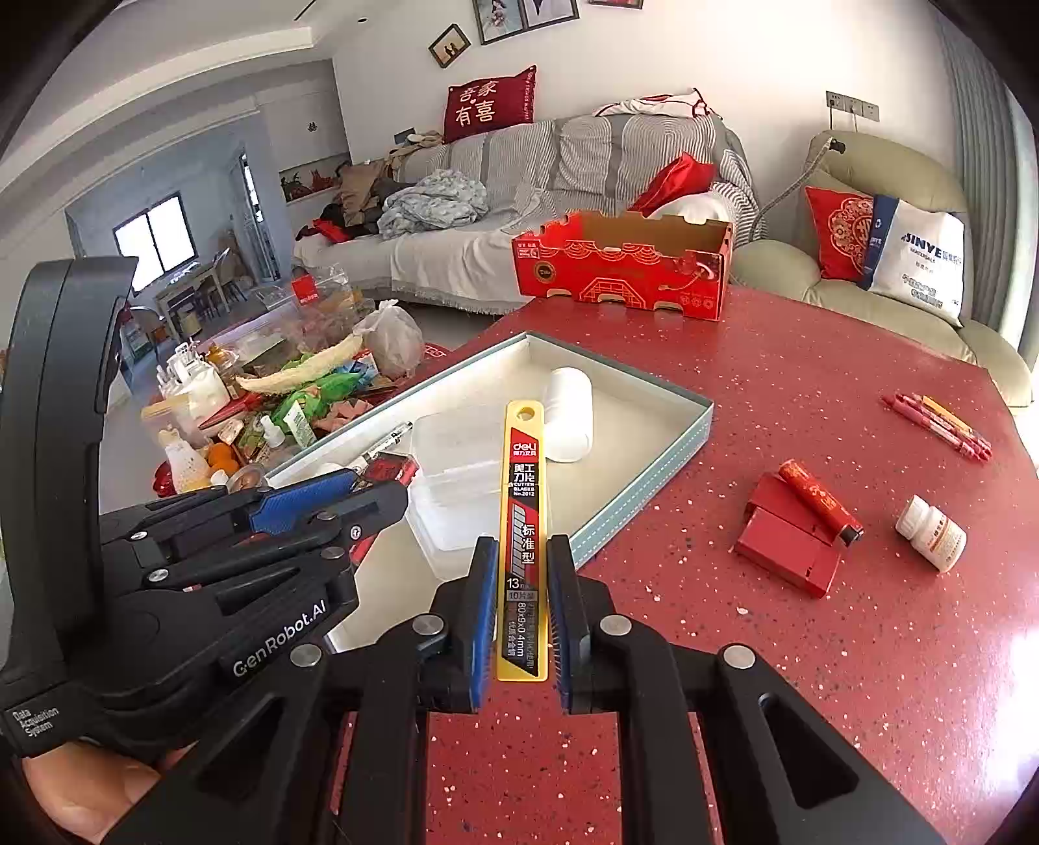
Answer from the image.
The span of the yellow cutter-blade case from edge to edge is 14 millimeters.
For the yellow cutter-blade case versus the red tube, the deeper object is the red tube.
Seen from the camera, the red cardboard carton lies at a depth of 463 millimeters.
